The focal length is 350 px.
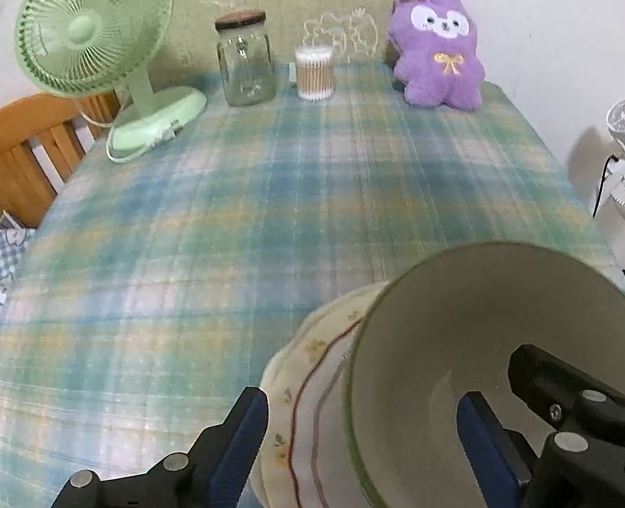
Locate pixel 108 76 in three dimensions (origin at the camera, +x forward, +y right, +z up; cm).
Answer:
(34.4, -26.2, 23.0)

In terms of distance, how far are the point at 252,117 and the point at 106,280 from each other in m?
0.288

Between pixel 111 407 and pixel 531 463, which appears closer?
pixel 531 463

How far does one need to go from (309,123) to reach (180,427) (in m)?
0.374

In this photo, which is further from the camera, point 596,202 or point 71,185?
point 596,202

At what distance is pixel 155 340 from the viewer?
252 mm

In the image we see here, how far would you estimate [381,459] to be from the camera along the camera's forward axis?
0.089 metres

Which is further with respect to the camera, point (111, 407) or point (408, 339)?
point (111, 407)

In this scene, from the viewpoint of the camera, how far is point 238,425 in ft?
0.284

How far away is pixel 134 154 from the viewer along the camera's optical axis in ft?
1.432

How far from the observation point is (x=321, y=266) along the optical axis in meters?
0.282

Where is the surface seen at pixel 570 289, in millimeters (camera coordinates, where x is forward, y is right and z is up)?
(116, 107, -12)

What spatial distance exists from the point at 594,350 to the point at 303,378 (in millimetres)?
147

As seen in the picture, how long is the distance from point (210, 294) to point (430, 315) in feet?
0.641

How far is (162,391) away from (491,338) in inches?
8.65

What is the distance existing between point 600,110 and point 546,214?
0.521 m

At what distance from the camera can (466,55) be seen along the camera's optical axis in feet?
1.331

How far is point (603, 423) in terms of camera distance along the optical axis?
2.01 inches

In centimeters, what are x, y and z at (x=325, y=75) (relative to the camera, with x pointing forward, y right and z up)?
(45.0, 1.1, 25.5)

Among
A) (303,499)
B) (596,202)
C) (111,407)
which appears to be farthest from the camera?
(596,202)

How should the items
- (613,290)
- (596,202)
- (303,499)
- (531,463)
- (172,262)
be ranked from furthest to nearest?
(596,202), (172,262), (303,499), (613,290), (531,463)

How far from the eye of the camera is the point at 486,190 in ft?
1.093

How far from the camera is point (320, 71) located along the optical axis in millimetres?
442
